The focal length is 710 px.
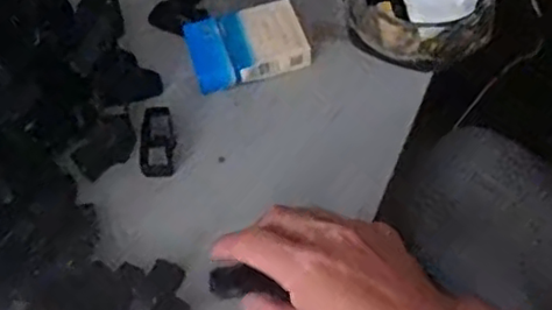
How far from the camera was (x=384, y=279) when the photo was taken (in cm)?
38.1

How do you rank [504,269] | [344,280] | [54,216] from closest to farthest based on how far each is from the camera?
[344,280]
[54,216]
[504,269]

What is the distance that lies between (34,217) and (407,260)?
240 millimetres

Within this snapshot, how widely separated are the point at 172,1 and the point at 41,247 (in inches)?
9.91

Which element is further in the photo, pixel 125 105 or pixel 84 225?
pixel 125 105

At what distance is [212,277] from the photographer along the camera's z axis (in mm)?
442

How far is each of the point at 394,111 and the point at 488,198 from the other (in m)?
0.097

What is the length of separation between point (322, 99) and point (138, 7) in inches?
7.28

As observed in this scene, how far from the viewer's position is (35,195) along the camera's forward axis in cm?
47.1

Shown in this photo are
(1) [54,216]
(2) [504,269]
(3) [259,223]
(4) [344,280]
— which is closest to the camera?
(4) [344,280]

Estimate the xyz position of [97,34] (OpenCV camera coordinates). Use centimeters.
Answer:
(-14.2, -9.6, 56.6)

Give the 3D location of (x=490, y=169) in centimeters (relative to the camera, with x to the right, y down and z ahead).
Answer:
(16.5, 1.1, 54.9)

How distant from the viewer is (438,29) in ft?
1.768

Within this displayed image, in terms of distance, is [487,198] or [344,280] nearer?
[344,280]

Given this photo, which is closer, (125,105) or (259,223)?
(259,223)

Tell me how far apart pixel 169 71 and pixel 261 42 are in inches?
3.05

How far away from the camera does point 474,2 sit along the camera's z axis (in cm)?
53.0

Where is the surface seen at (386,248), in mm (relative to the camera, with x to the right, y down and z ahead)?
(63, 54, 407)

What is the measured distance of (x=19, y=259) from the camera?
448 mm

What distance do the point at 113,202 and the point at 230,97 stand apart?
12.4 cm

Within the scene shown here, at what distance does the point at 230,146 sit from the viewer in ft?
1.722

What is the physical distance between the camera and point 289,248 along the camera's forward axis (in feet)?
1.281

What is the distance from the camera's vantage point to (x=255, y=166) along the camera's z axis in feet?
1.711
